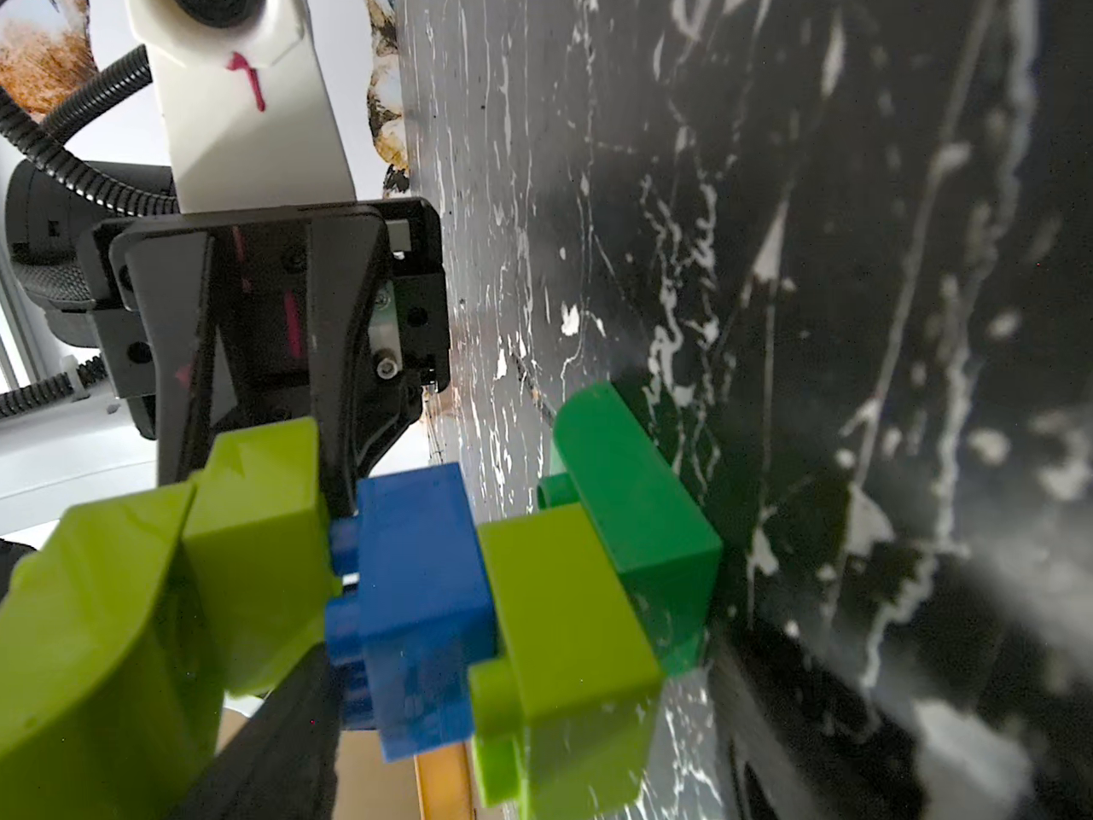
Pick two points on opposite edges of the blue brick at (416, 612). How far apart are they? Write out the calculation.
True span ≈ 2.4 cm
Opposite edges: (325, 630), (490, 598)
Span in the image = sqrt((490 - 325)^2 + (630 - 598)^2) = 168 px
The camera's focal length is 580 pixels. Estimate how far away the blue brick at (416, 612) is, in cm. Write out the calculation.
Distance from the camera = focal length * true span / span in the image = 580 * 2.4 / 168 = 8.3 cm
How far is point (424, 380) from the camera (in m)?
0.189
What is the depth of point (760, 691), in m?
0.077
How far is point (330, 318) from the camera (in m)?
0.138
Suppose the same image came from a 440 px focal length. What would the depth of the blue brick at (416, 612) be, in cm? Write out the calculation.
Distance from the camera = focal length * true span / span in the image = 440 * 2.4 / 168 = 6.3 cm
